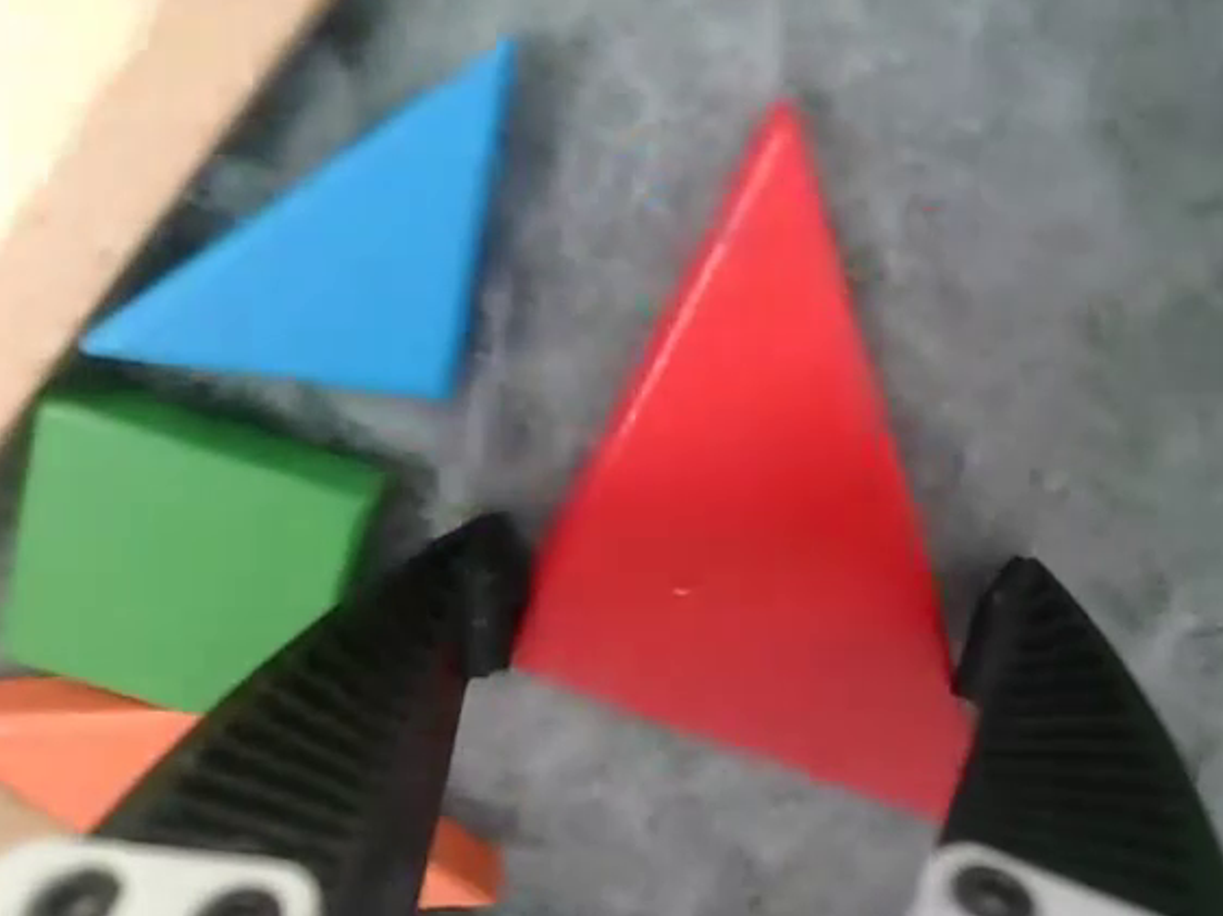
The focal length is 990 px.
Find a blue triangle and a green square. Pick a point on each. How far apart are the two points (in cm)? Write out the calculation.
Blue triangle: pixel (340, 268), depth ≈ 9.0 cm
Green square: pixel (175, 540), depth ≈ 10.5 cm
Gap across the image ≈ 3.4 cm
Depth gap = 10.5 − 9.0 = 1.5 cm
Total distance = √(gap across the image² + depth gap²) = √(3.4² + 1.5²) = 3.7 cm
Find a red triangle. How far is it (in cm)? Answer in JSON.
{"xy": [762, 486], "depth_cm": 10.5}
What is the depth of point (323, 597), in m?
0.108
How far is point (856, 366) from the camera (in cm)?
9.8
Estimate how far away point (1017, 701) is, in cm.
9.2
